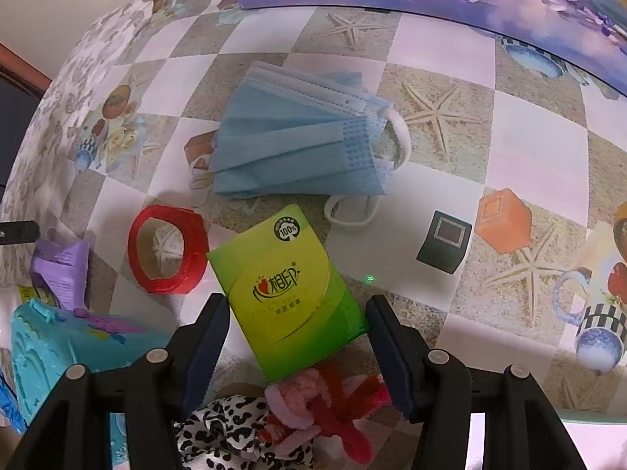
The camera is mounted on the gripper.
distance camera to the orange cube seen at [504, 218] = 112 mm.
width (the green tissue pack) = 43 mm.
